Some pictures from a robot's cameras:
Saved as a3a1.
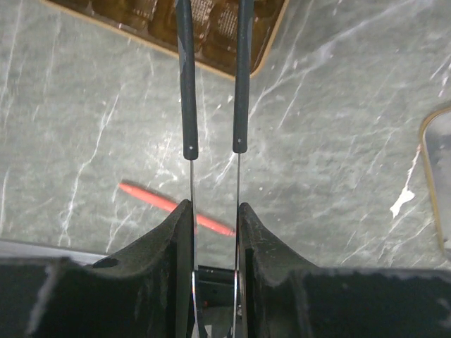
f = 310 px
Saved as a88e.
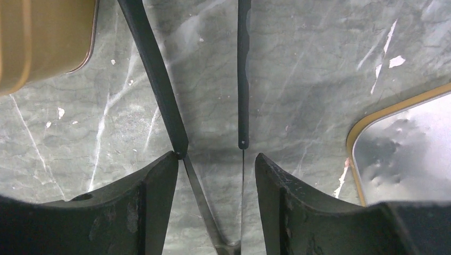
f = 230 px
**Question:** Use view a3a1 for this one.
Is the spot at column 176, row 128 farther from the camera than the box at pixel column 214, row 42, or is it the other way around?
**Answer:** The spot at column 176, row 128

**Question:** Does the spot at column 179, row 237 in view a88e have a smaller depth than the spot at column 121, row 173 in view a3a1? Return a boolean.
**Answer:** True

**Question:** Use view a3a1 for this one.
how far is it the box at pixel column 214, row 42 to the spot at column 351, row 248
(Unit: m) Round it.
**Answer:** Approximately 0.27 meters

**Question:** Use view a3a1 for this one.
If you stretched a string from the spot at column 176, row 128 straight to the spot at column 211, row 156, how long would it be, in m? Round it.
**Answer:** Approximately 0.05 meters

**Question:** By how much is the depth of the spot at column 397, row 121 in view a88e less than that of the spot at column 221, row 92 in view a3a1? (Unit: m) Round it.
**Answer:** 0.14 meters

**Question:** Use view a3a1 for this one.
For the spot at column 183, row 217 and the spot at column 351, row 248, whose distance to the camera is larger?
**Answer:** The spot at column 351, row 248

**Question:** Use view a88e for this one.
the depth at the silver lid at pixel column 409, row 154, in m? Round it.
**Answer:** Approximately 0.16 meters

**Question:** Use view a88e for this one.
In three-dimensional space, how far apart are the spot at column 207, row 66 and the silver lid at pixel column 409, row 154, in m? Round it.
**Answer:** Approximately 0.15 meters

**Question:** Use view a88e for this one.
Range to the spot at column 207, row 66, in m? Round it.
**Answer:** Approximately 0.13 meters

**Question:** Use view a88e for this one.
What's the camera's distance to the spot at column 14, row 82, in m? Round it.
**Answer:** Approximately 0.08 meters

